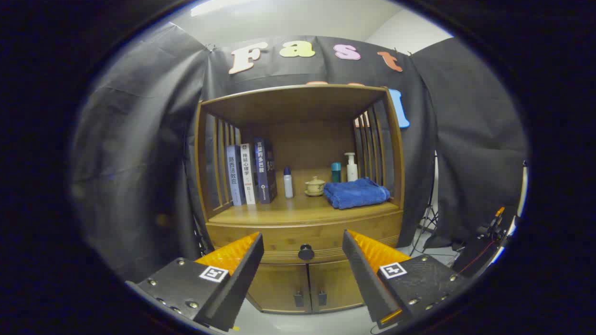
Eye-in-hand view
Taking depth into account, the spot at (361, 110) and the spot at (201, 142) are 553 mm apart.
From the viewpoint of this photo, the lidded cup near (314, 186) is 582 mm away.
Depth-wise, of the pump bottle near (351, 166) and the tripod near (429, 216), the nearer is the pump bottle.
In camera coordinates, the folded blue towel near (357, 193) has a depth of 408 mm.
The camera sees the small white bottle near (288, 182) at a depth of 606 mm.
